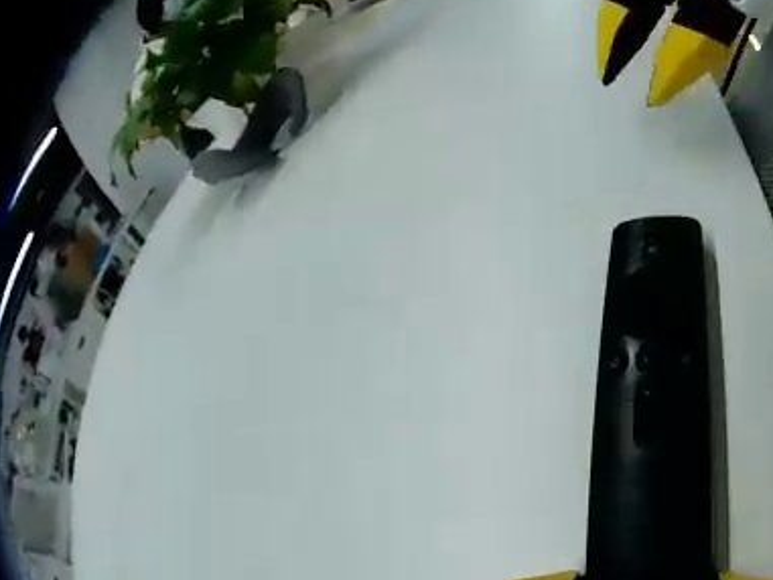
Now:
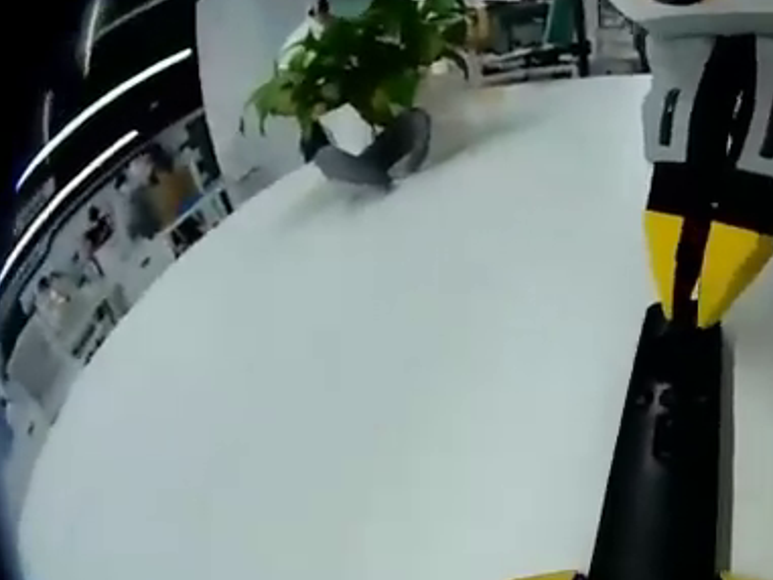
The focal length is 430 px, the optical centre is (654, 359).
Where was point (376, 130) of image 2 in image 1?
[248, 109]
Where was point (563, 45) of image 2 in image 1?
out of view
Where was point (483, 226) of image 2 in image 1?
[383, 173]
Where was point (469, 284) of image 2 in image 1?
[384, 254]
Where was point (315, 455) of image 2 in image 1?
[301, 516]
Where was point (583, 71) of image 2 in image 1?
out of view
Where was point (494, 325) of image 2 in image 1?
[423, 299]
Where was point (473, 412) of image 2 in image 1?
[434, 418]
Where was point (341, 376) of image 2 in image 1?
[291, 413]
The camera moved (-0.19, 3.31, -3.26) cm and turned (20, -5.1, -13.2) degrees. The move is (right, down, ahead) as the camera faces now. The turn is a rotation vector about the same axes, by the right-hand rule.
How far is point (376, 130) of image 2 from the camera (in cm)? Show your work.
Match in image 1: (248, 109)
Lens distortion: too large to triangulate
Depth ≈ 45.4 cm
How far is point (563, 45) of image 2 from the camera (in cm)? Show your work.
Match in image 1: out of view, so can't triangulate
Depth ≈ 131.6 cm
